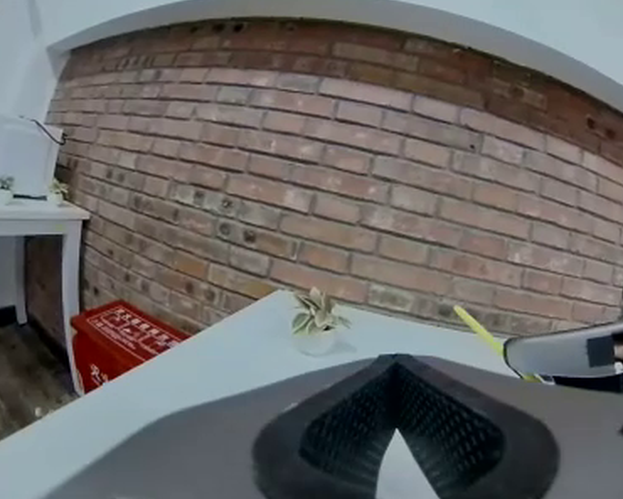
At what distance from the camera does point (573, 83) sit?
32.5 cm

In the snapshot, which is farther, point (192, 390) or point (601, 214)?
point (601, 214)

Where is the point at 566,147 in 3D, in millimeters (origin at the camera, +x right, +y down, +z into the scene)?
(625, -254, 394)

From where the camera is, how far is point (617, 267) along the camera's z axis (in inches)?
14.49

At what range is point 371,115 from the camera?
1.780ft

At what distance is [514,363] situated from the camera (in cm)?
13.1

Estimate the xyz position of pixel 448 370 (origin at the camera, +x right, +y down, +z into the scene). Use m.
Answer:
(0.053, 0.051, 0.089)

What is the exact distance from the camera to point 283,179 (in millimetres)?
617

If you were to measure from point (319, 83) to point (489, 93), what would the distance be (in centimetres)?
43.6

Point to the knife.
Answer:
(485, 334)

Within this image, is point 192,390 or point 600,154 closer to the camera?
point 192,390

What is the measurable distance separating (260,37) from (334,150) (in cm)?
43.4

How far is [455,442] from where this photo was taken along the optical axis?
0.210 feet

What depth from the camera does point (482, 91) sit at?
45.2cm

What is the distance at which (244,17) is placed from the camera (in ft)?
2.036

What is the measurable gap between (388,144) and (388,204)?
14.5cm

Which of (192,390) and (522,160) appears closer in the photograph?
(192,390)

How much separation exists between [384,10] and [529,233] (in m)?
0.635
